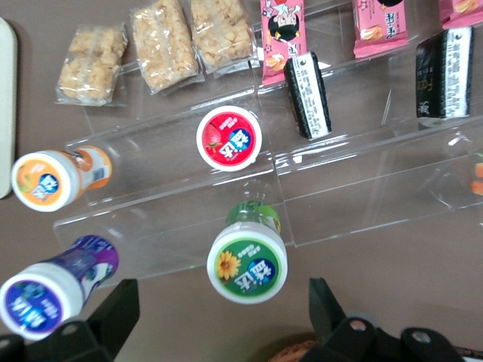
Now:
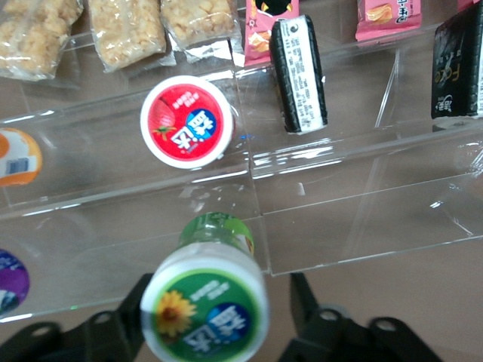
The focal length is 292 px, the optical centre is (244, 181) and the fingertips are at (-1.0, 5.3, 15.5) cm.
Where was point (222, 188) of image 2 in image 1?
[254, 183]
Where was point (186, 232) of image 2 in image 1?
[230, 216]
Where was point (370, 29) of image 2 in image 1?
[365, 45]
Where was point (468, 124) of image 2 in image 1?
[442, 123]
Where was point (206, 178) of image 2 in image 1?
[242, 177]
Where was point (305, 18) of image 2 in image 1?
[310, 54]
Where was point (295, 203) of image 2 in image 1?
[310, 190]
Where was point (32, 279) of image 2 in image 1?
[120, 256]
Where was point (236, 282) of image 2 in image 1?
[265, 245]
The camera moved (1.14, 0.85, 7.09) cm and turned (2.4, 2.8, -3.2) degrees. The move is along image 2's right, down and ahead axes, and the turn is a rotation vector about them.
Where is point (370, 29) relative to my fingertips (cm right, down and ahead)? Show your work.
In image 1: (365, 45)
Lens distortion: small
Corrected for the turn = (365, 45) rotated by (-2.4, -2.8, 3.2) degrees = (353, 68)
Shift in y = 68 - 29 = 39 px
Pixels from centre = 68 - 181 = -113 px
Depth = (focal length * move down - pixels from centre * move ahead) / shift = (292 * 0.85 - (-113) * 7.09) / 39 = (248.2 - (-801.17)) / 39 = 1049.37 / 39 = 26.9 cm
Right of the camera: about 11.7 cm
Down from the camera: about -14.2 cm
Offset = (right, down, depth) - fingertips = (11.7, -14.2, 26.9) - (-1.0, 5.3, 15.5) = (12.7, -19.5, 11.4) cm
Between the fingers? no
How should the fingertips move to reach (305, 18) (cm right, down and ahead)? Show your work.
In image 1: (310, 54)
Lens distortion: small
Corrected for the turn = (310, 54) rotated by (-2.4, -2.8, 3.2) degrees = (301, 73)
Shift in y = 73 - 18 = 55 px
Pixels from centre = 73 - 181 = -108 px
Depth = (focal length * move down - pixels from centre * move ahead) / shift = (292 * 0.85 - (-108) * 7.09) / 55 = (248.2 - (-765.72)) / 55 = 1013.92 / 55 = 18.4 cm
Right of the camera = (x - centre x) * depth / focal length = (305 - 244) * 18.4 / 292 = 3.8 cm
Down from the camera = (y - centre y) * depth / focal length = (18 - 181) * 18.4 / 292 = -10.3 cm
Offset = (right, down, depth) - fingertips = (3.8, -10.3, 18.4) - (-1.0, 5.3, 15.5) = (4.8, -15.6, 2.9) cm
Between the fingers? no
